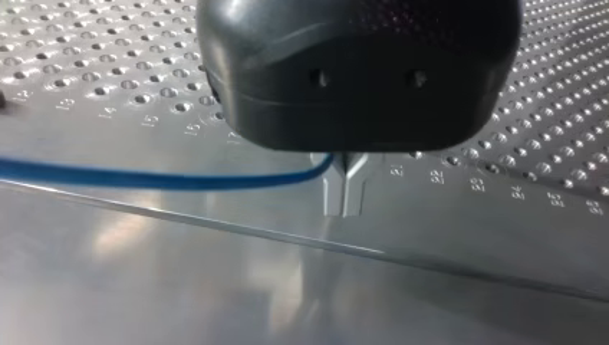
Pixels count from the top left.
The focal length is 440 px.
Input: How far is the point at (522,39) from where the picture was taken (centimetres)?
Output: approximately 35.8 centimeters
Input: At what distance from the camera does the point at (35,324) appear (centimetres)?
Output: approximately 13.1 centimeters
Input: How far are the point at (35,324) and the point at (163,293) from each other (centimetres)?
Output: approximately 3.7 centimeters
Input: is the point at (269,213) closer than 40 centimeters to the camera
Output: yes
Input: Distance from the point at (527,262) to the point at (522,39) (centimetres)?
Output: approximately 24.6 centimeters
